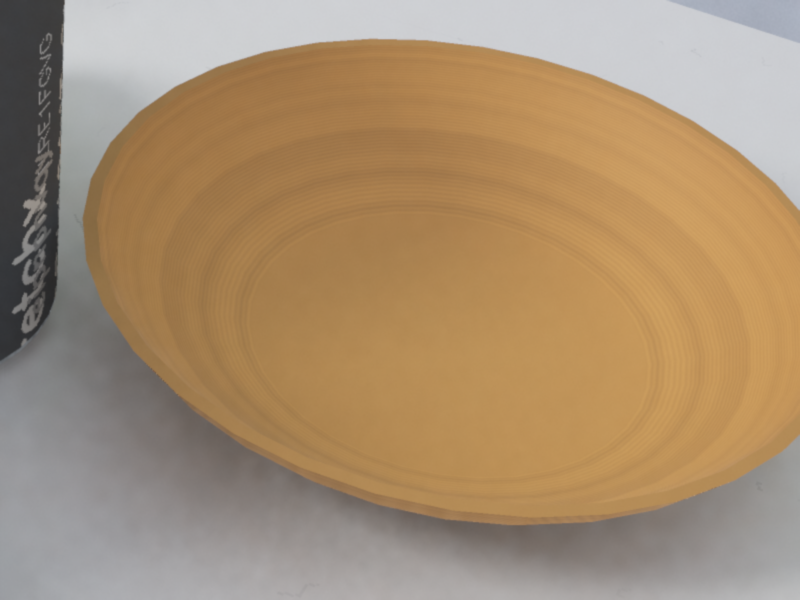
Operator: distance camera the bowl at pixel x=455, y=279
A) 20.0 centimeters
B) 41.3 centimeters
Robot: B
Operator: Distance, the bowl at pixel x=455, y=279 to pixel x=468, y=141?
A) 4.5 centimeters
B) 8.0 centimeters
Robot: A
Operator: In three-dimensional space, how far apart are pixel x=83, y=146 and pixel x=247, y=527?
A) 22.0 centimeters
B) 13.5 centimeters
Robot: B
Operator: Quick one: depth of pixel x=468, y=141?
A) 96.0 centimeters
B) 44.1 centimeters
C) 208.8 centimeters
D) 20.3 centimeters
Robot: B
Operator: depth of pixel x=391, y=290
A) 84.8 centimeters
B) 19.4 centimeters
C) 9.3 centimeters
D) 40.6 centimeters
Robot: D
